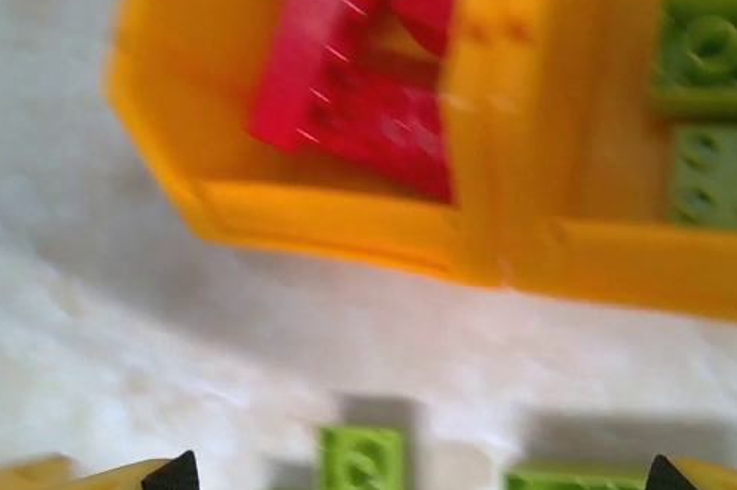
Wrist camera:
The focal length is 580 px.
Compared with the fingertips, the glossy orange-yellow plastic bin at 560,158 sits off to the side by 0.04 m to the right.
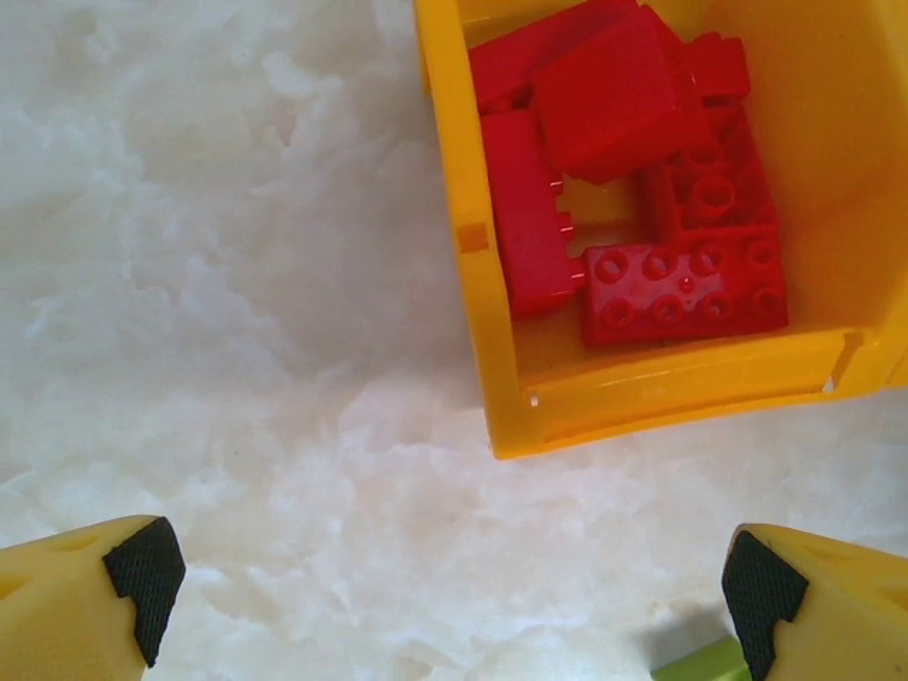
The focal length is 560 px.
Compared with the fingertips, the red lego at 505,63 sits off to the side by 0.02 m to the right.
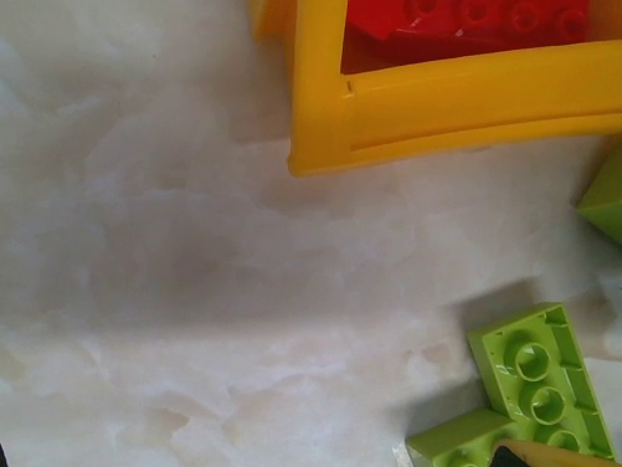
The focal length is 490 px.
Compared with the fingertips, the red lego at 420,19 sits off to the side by 0.05 m to the right.
